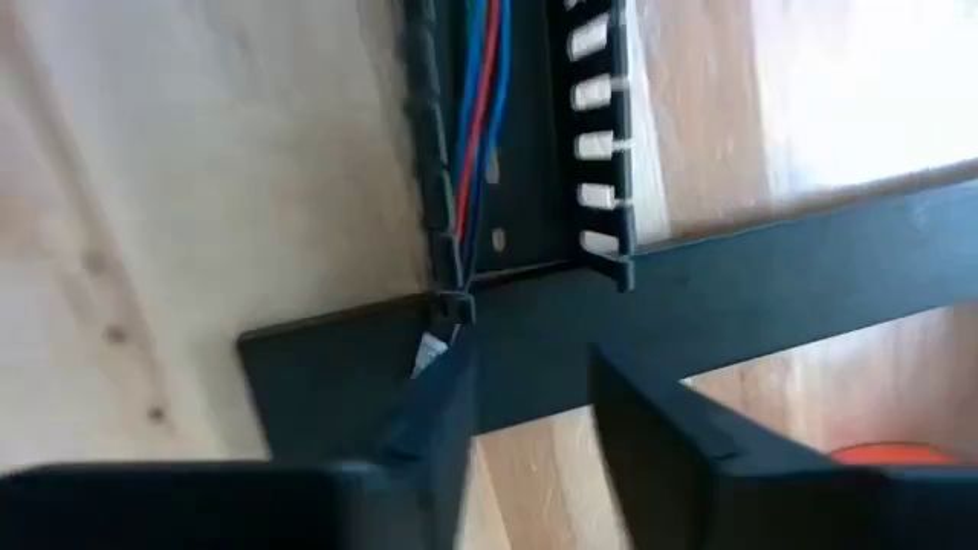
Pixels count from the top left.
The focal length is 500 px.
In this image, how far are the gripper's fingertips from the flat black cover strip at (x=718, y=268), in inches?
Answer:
3.5
